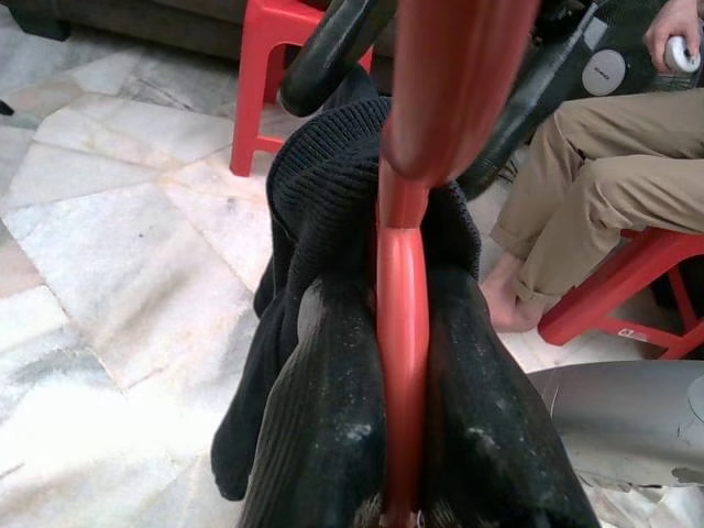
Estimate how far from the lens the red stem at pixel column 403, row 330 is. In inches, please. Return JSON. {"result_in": 2.5}
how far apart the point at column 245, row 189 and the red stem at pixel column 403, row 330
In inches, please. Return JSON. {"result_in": 45.3}
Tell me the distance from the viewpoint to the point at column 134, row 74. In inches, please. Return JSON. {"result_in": 51.5}
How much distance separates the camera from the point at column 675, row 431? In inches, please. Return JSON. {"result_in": 10.9}
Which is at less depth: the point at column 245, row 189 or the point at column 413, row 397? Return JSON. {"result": "point at column 413, row 397"}
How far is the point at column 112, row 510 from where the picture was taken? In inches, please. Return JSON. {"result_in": 28.0}
